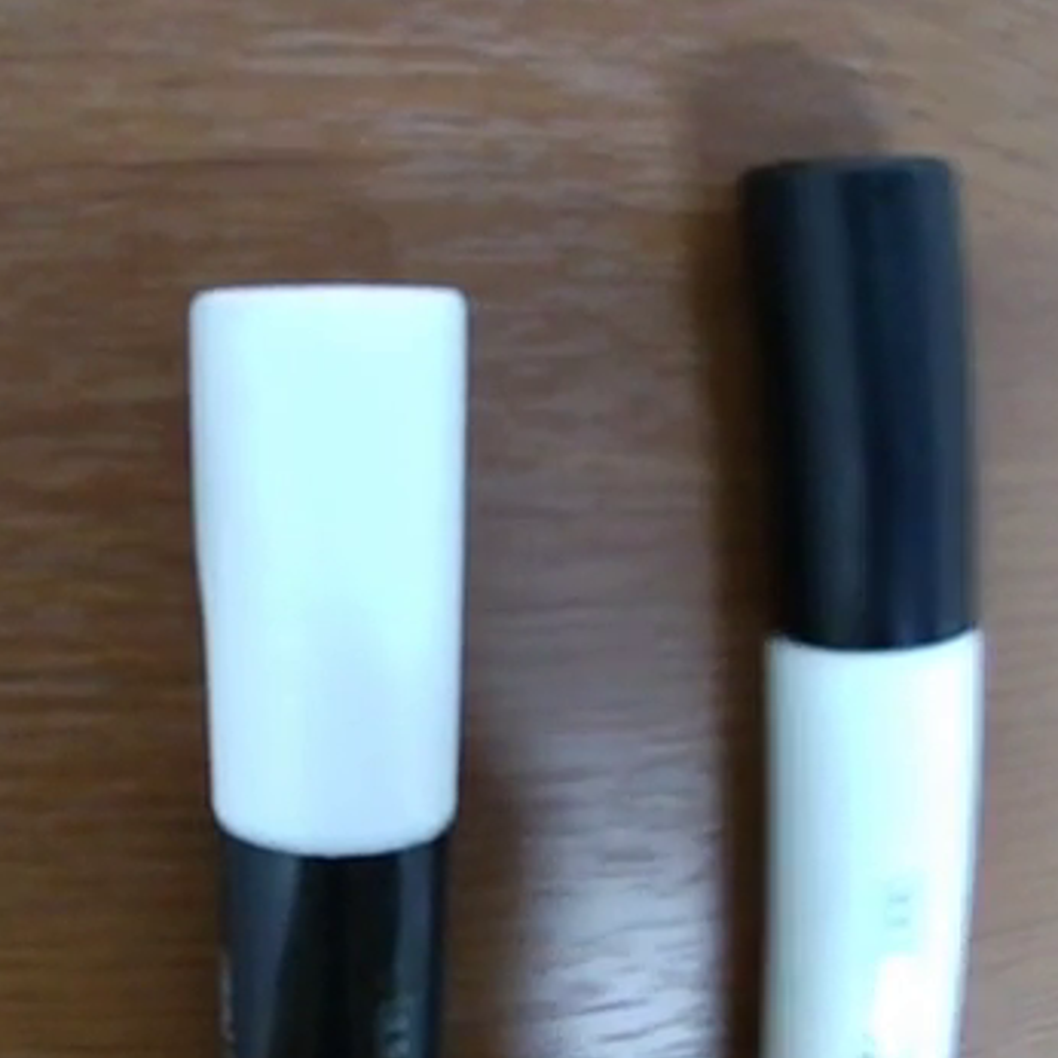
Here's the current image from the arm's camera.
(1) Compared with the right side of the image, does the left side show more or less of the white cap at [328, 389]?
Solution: More
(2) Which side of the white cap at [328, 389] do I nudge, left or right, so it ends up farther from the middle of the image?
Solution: Right
